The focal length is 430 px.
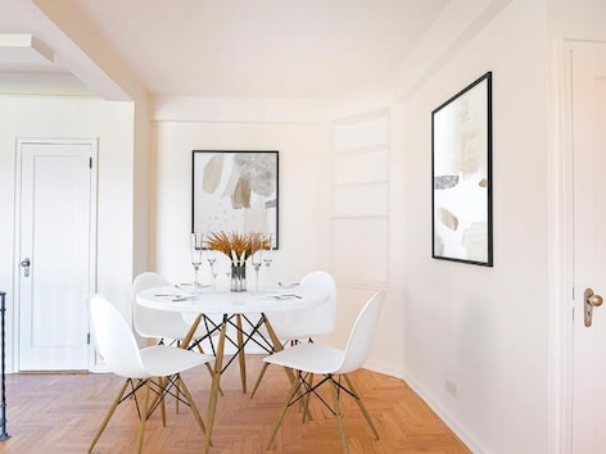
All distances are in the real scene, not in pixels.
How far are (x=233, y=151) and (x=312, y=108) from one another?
90 cm

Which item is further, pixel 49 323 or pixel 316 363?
pixel 49 323

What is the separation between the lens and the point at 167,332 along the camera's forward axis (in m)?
2.99

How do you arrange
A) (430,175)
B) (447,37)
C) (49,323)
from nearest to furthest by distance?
(447,37)
(430,175)
(49,323)

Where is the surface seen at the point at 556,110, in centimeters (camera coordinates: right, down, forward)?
(106, -49, 187)

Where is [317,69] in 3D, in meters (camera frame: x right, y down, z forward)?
(0.11, -1.28, 3.49)

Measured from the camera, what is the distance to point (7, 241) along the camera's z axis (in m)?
3.61

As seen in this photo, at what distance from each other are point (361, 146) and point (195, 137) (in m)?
1.63

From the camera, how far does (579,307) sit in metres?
1.87

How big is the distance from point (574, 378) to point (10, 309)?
160 inches

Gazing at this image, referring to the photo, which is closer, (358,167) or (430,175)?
(430,175)

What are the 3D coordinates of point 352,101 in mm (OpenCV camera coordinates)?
(451, -1161, 3993)

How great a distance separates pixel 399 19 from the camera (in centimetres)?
270

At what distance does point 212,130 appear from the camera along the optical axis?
423 cm

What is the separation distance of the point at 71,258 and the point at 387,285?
2.78 metres

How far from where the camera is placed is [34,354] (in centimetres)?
363

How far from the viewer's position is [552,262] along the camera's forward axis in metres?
1.86

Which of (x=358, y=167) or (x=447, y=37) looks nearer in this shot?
(x=447, y=37)

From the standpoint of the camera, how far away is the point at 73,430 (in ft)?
8.44

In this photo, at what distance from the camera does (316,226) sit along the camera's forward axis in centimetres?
430

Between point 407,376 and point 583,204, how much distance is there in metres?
2.11

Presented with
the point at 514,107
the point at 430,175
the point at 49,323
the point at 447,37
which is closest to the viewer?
the point at 514,107

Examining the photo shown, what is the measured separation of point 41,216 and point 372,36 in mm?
3120
